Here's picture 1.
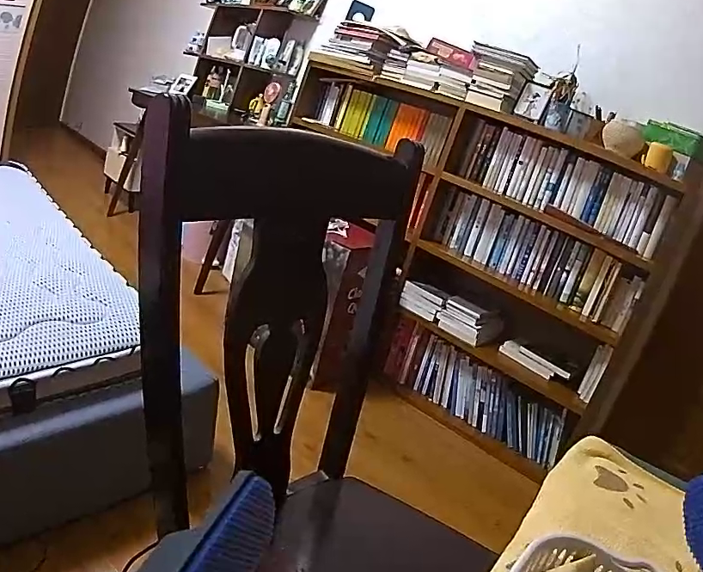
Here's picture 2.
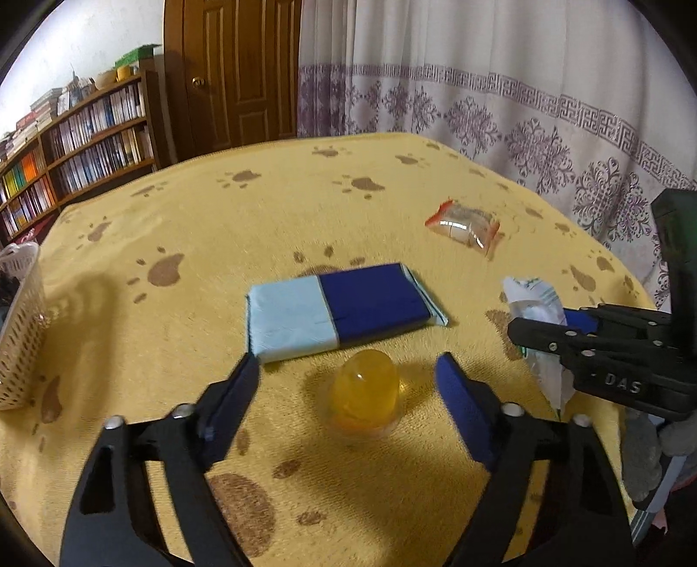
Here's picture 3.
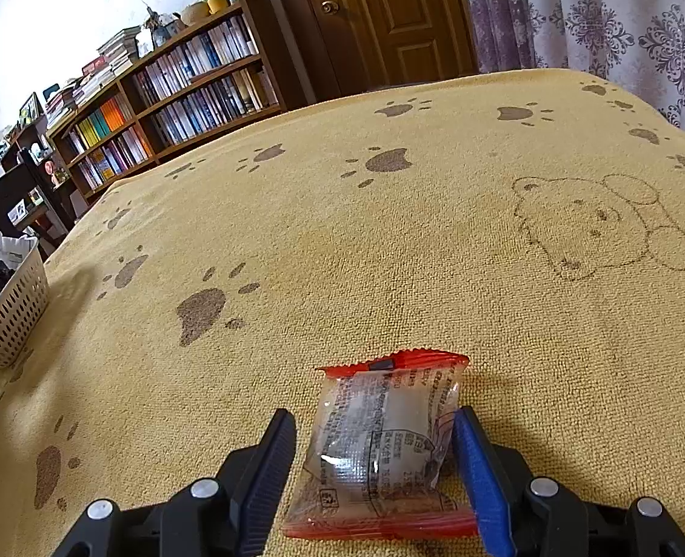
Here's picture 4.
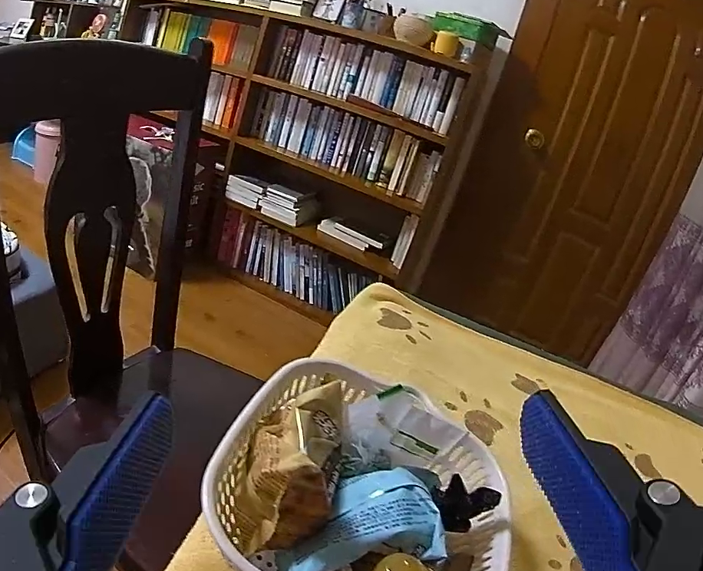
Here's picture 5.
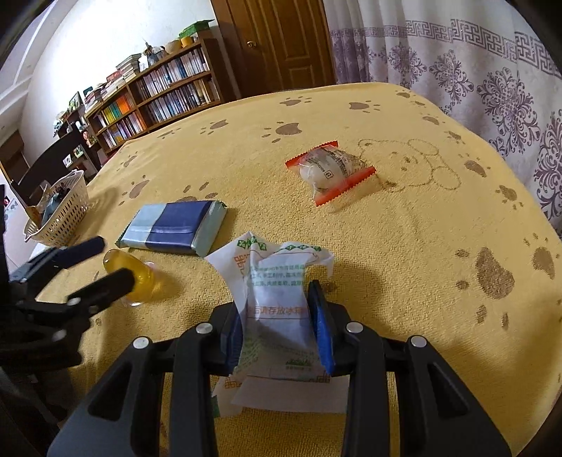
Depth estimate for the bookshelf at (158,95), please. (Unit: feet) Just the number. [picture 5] 4.3
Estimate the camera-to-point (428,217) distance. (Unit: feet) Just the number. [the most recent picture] 0.5
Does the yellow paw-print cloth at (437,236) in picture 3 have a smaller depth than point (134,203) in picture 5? yes
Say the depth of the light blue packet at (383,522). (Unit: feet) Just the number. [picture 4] 0.7
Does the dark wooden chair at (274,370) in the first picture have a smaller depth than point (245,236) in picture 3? no
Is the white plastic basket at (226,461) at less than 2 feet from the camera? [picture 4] yes
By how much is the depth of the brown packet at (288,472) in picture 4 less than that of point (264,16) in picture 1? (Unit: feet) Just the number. 7.6
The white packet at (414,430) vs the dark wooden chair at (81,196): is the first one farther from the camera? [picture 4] no
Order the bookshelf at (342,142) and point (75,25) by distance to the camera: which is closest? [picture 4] bookshelf at (342,142)
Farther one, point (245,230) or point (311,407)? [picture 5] point (245,230)
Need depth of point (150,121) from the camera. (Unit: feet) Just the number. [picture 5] 5.0
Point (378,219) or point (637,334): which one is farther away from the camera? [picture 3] point (378,219)
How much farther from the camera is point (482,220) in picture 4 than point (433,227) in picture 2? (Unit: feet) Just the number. 4.9
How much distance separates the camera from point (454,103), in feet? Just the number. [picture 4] 4.9
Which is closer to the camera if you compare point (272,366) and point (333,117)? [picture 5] point (272,366)
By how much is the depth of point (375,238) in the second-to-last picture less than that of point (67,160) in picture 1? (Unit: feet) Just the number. 6.2
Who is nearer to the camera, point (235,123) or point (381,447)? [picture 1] point (381,447)
